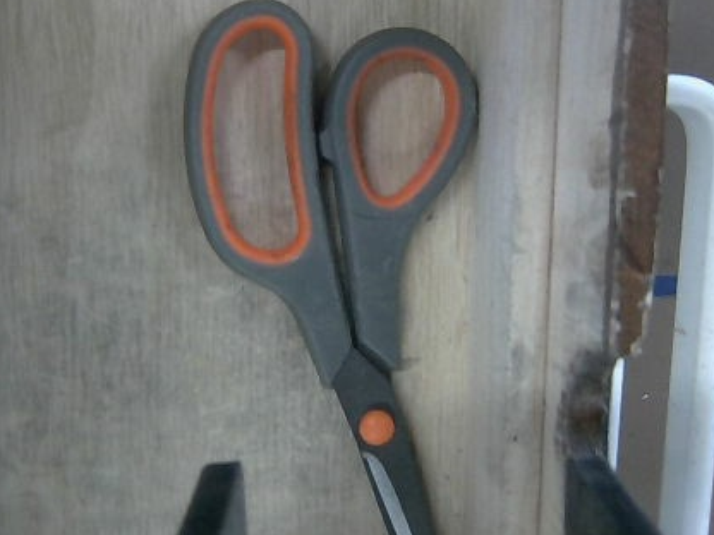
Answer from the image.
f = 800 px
How far is the point at 649,156 from me, looking through this camera?
Answer: 16.1 cm
What is the depth value of the point at 416,28?
Answer: 20.6 cm
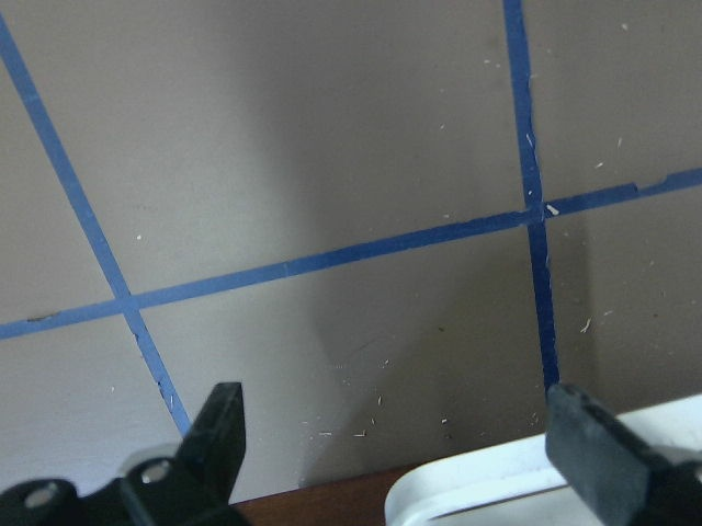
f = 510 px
How far is the point at 620,130 from me, looking through this camera?
Answer: 26.2 cm
What is the depth value of the point at 275,136?
Answer: 26.3 cm
